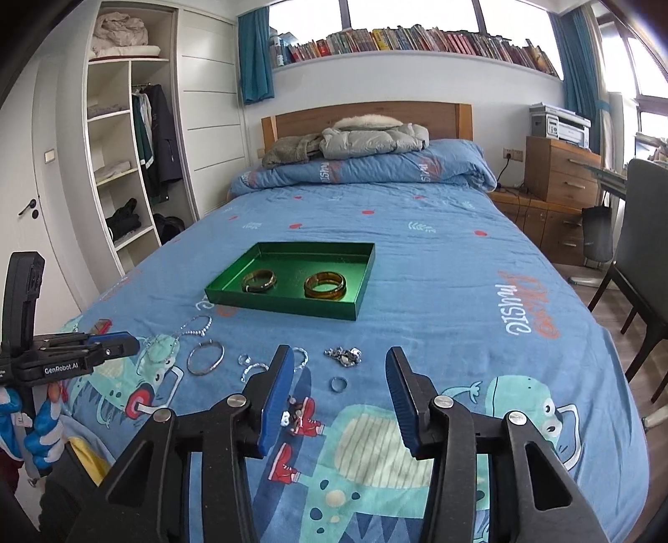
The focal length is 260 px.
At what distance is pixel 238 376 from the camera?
0.32 meters

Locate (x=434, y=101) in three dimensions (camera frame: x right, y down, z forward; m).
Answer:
(0.638, -1.244, 1.337)

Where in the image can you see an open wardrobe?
(125, 167)

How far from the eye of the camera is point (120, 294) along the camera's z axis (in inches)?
22.38

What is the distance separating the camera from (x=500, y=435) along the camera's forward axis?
60 millimetres

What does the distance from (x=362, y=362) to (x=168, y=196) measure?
6.002 ft

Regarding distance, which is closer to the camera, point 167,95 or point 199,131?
point 167,95

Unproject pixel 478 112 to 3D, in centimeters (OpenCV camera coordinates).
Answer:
(97.4, -121.5, 131.6)

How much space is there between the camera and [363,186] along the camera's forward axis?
4.110ft

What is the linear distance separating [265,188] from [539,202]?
68.08 inches

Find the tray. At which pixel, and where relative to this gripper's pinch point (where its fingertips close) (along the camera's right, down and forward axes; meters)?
(284, 307), offset (-0.093, 0.001, 0.285)

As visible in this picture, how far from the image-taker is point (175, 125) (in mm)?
1162

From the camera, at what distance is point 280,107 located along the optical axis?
1.63 metres

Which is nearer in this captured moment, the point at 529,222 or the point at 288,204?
the point at 288,204

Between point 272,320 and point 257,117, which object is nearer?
point 272,320

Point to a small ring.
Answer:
(338, 383)

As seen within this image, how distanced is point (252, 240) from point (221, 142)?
4.660 ft

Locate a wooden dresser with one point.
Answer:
(560, 171)

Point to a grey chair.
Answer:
(643, 259)

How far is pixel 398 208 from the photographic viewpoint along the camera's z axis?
0.89 metres

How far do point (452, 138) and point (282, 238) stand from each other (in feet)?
4.83

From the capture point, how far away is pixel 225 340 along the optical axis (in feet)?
1.25
